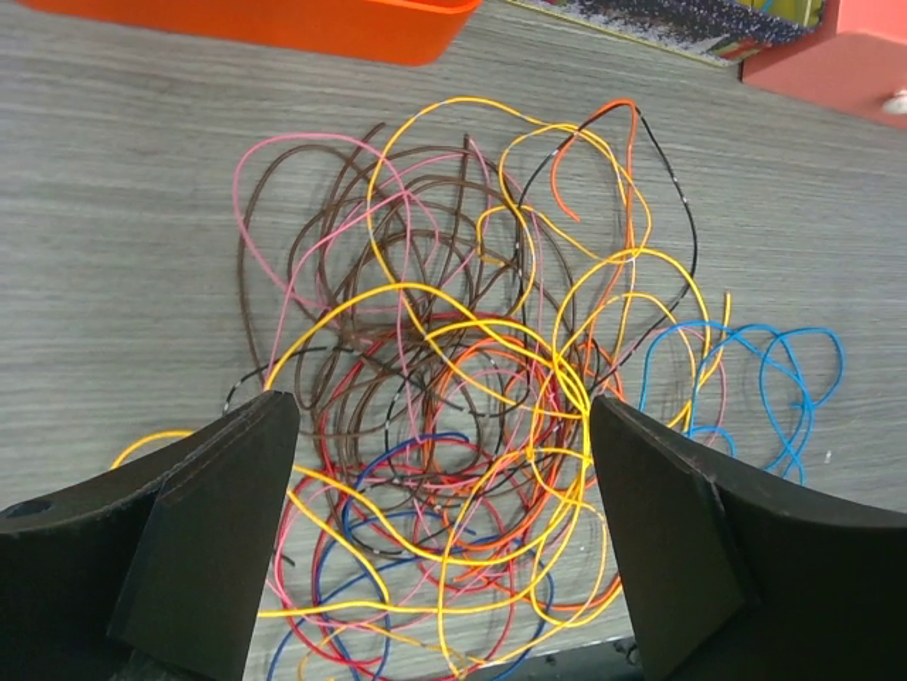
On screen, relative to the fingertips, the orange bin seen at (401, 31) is higher.
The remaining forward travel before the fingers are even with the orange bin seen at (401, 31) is 0.16 meters.
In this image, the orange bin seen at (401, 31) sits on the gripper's left.
